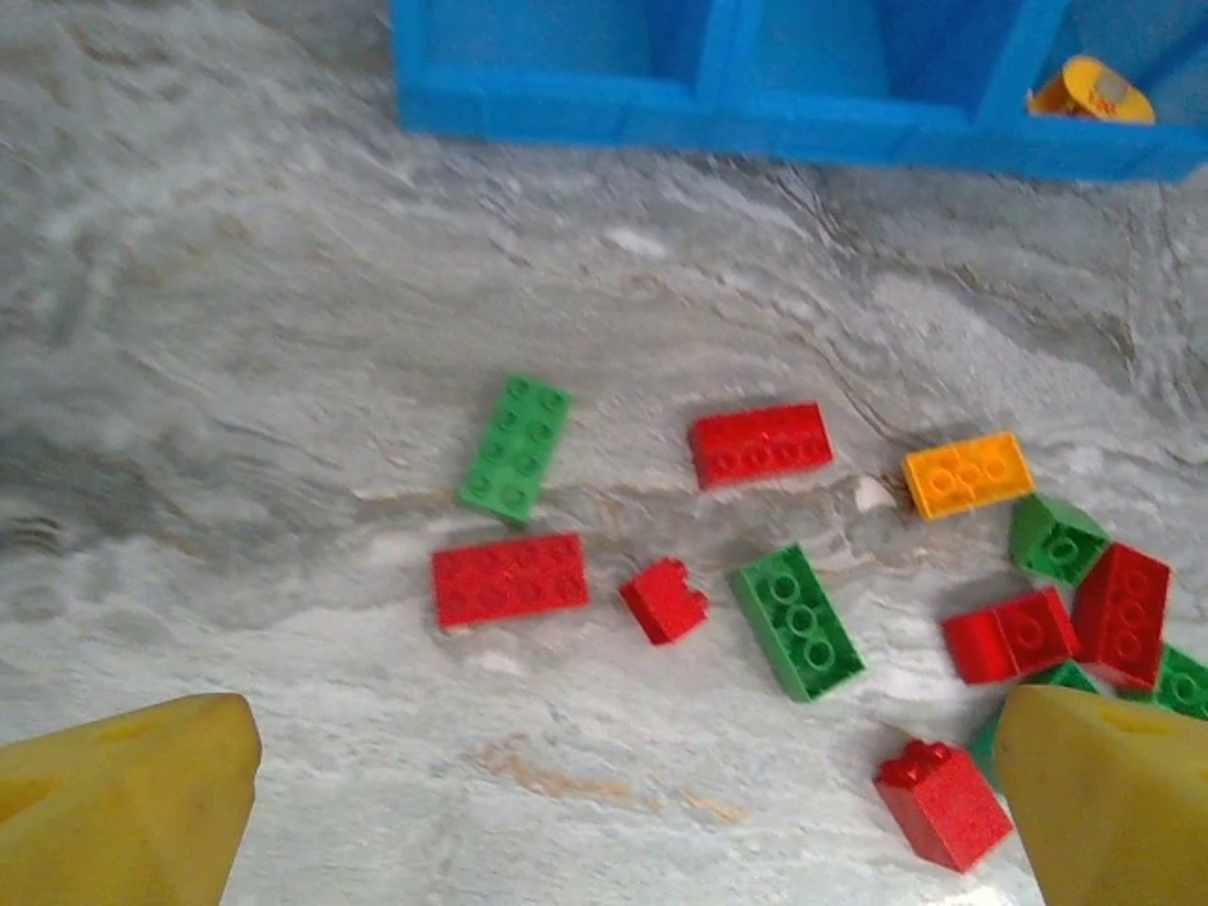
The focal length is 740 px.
If this picture were rotated 180 degrees, would the green brick near column 516, row 446 end up to the left or right of the orange brick near column 967, row 472? right
If an outpainting tool extended the scene outward past the red brick near column 759, row 444, away from the green brick near column 516, row 446, which border would grow, right or left? right
In a horizontally flipped copy of this photo, which side would the red brick near column 759, row 444 be on compared with the orange brick near column 967, row 472, left or right? right
